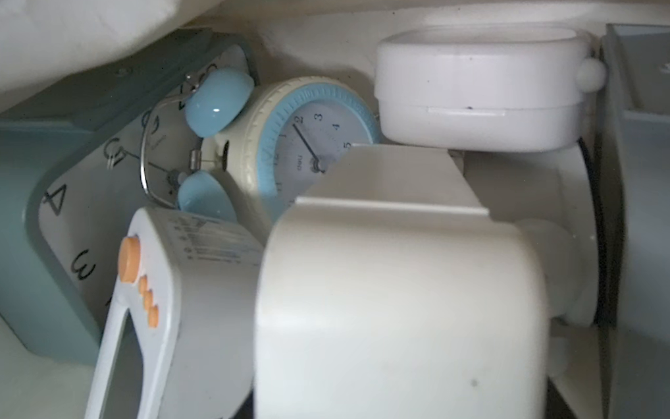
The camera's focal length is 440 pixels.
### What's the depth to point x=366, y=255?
7.9 cm

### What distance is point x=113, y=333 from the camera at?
18.9 cm

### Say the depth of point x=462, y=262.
7.7 cm

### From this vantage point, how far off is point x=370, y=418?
7.9 cm

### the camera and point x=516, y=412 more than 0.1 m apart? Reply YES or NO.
NO

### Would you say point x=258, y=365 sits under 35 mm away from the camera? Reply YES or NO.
NO

